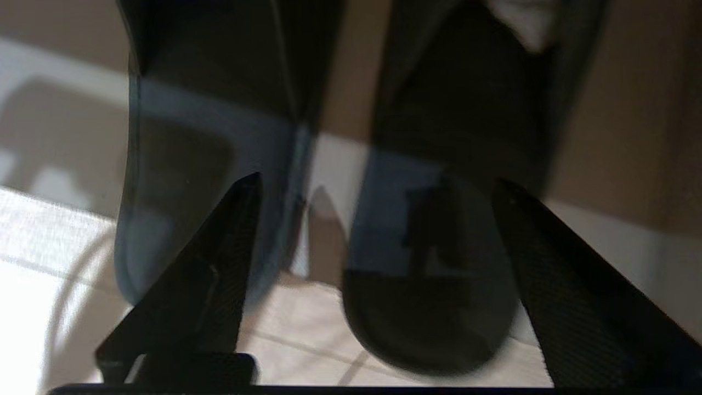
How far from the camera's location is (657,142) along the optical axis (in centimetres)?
17.3

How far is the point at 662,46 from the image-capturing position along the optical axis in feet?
0.57

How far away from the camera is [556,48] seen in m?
0.18

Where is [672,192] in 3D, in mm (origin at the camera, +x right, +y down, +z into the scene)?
(156, -3, 169)

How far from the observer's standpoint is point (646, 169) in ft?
0.57

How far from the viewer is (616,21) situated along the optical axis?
0.18 m

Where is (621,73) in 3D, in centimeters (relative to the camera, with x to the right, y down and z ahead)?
(13.7, -6.4, 17.7)

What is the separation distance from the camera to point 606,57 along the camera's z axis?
0.18 metres

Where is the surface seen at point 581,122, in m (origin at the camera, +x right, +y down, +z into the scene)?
(0.119, -0.039, 0.180)

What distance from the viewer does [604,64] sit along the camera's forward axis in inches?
7.05

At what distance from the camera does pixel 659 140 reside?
0.566ft

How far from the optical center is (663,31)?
176 millimetres
